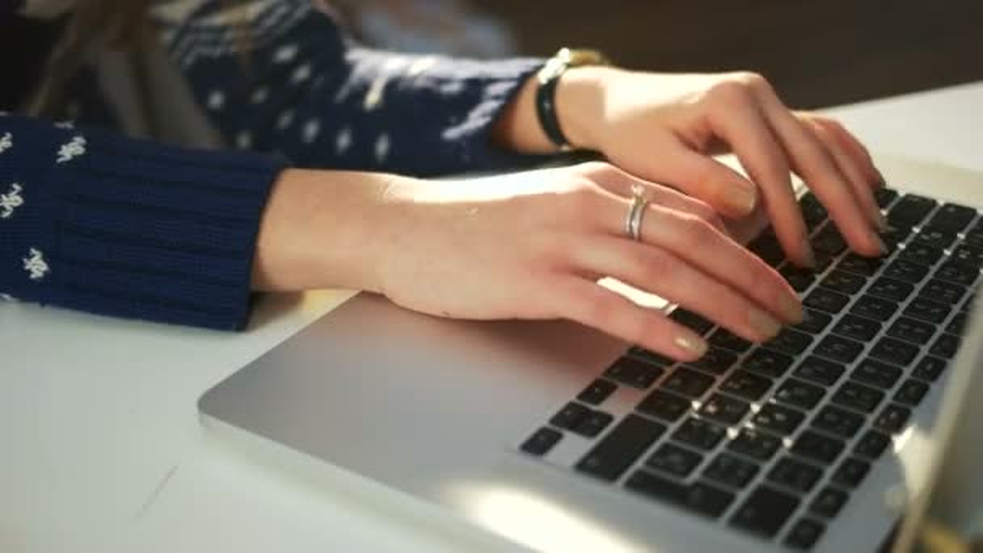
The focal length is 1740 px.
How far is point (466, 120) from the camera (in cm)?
82.8
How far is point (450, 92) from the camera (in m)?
0.840
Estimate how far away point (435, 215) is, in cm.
66.9
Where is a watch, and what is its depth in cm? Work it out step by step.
Location: (550, 89)
Edge pixels: (545, 133), (574, 49)
Apparent span = √((574 − 545)² + (133 − 49)²) = 89 px
Real span ≈ 4.2 cm
Depth = focal length × real span / apparent span = 1740 × 4.2 / 89 = 82.1 cm
